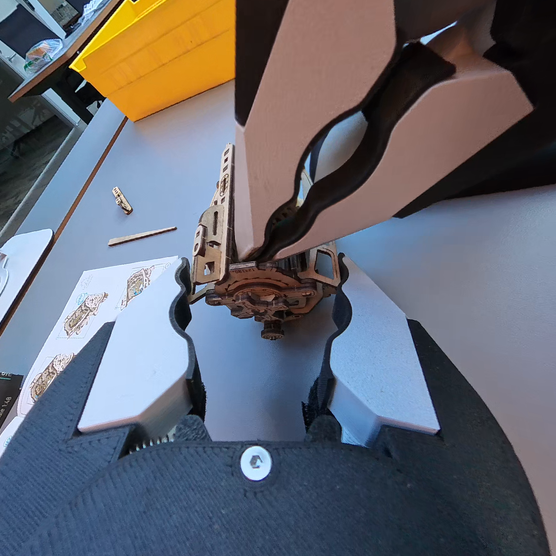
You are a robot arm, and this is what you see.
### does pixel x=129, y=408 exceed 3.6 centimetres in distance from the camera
yep

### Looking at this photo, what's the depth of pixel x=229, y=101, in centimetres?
34.5 centimetres

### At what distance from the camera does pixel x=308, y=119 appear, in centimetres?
7.0 centimetres

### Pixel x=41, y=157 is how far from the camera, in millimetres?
3699 millimetres

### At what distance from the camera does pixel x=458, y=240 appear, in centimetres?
15.3 centimetres

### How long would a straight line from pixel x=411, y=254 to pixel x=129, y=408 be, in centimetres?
15.6 centimetres

